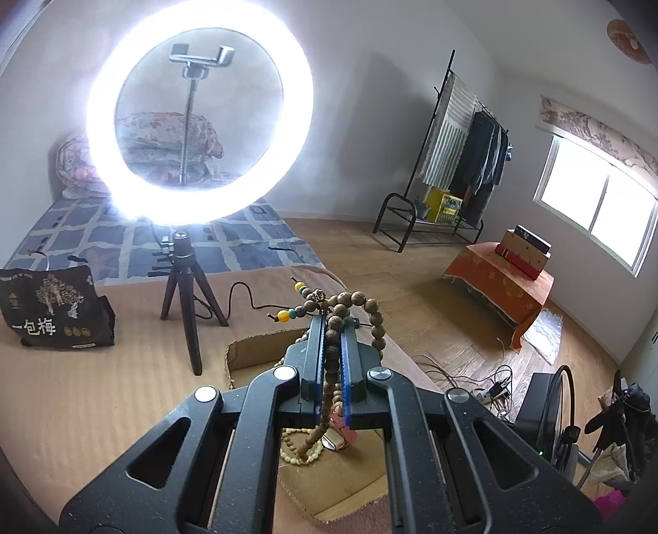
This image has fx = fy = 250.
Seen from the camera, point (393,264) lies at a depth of 165.0 cm.
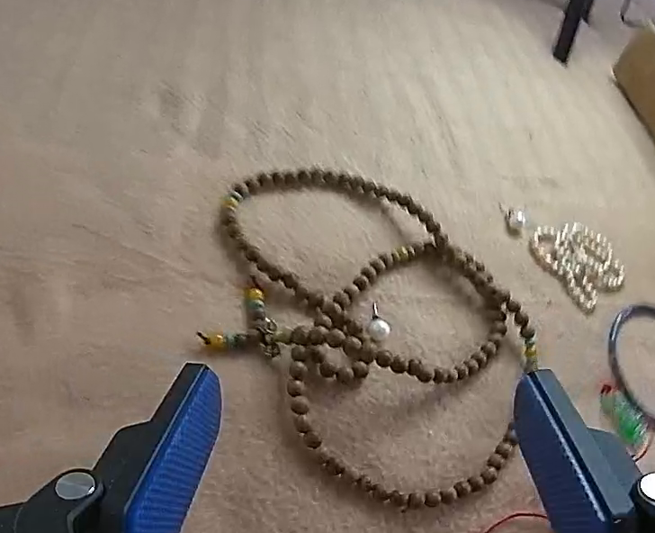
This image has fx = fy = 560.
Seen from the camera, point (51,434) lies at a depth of 16.7 cm.
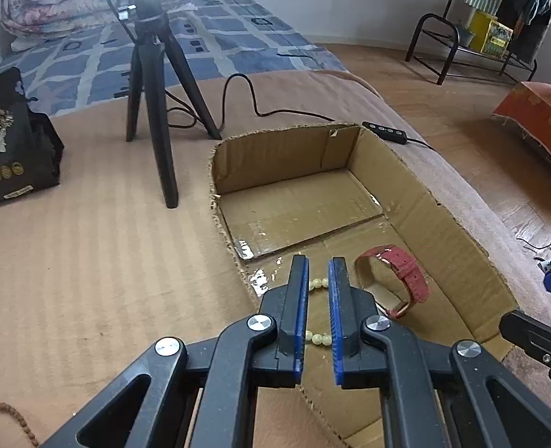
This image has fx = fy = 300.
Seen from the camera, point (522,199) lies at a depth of 84.9 cm.
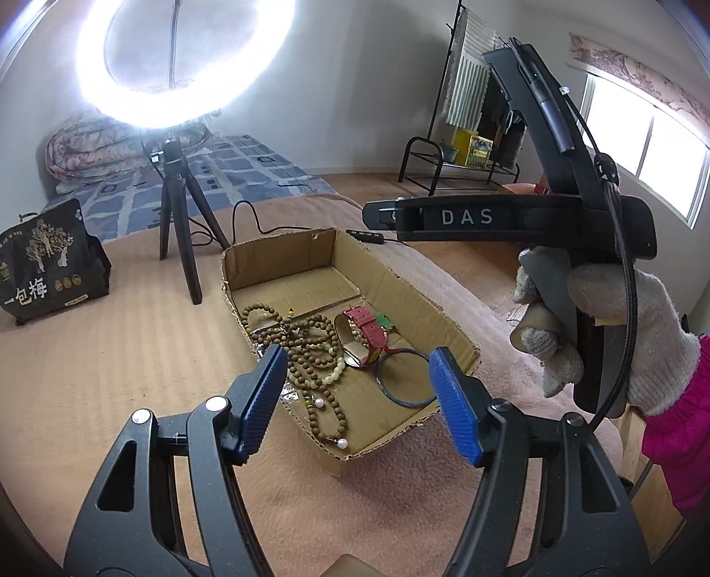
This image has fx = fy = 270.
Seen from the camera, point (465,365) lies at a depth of 24.0 cm.
